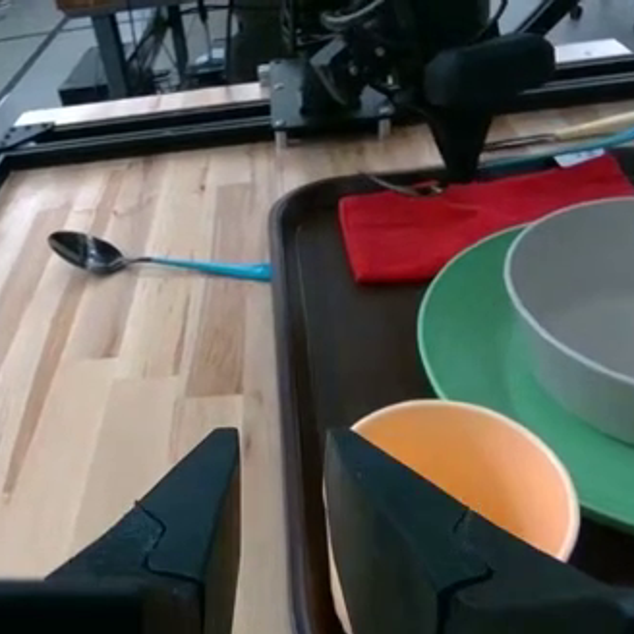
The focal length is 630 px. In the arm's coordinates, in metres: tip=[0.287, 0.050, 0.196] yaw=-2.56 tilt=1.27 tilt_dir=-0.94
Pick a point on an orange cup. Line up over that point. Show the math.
Orange cup: at (486, 461)
Going straight down, the gripper lands: below the picture
Gap right in the picture ≈ 0.072 m
Gap up in the picture ≈ 0.101 m
Picture right, in the arm's axes = (cos(yaw), sin(yaw)) = (cos(-2.56), sin(-2.56)) = (-0.836, -0.549)
Picture up, in the arm's axes = (-sin(yaw), cos(yaw)) = (0.549, -0.836)
Move = gap right × picture right + gap up × picture up = 0.072 × (-0.836, -0.549) + 0.101 × (0.549, -0.836) = (-0.005, -0.124) m
Target = tip + move = (0.287, 0.050) + (-0.005, -0.124) = (0.282, -0.074) m
Distance to move = √((-0.005)² + (-0.124)²) = 0.124 m
Lined up before the move (within 0.02 m)? 0.124 ≥ 0.02, so no
